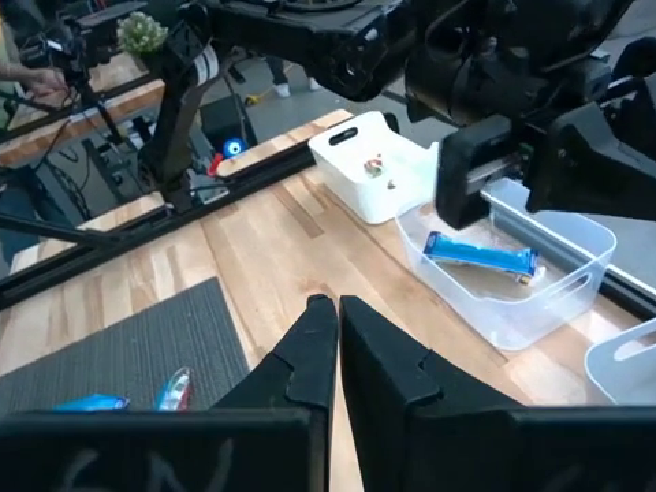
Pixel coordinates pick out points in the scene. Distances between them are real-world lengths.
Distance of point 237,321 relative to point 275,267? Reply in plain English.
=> Straight line: 10.3 centimetres.
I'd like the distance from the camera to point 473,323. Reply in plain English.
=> About 47.5 centimetres.
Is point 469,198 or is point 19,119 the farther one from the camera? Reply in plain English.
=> Probably point 19,119.
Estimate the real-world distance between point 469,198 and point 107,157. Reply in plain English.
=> Roughly 302.1 centimetres in a straight line.
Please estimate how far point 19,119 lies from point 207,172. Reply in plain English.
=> Just about 132.0 centimetres.
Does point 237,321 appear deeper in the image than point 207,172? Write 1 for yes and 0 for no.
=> 0
